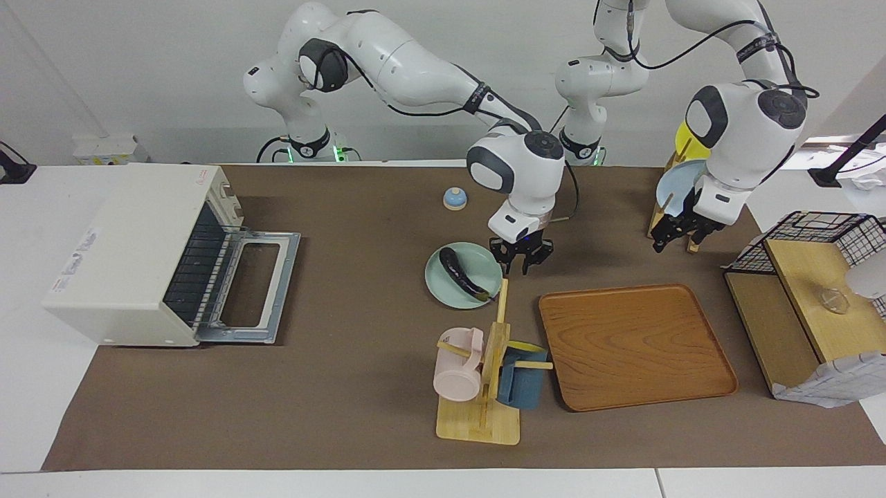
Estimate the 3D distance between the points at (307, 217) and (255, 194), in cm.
17.7
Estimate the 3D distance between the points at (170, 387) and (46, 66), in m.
1.49
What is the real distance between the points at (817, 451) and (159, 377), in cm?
130.9
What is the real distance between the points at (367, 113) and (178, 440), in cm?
139.6
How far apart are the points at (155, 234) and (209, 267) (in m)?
0.18
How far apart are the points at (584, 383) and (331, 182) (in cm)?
83.3
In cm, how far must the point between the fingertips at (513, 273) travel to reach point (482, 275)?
8.3
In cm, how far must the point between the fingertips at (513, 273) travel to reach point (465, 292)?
11.9
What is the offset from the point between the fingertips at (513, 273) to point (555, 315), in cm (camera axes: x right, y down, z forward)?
9.2, 9.4, -1.9
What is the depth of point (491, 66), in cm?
166.2
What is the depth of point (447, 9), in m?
1.48
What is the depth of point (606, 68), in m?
1.10
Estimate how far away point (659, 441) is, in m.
0.82
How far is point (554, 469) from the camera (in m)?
0.79
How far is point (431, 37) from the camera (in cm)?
155.9
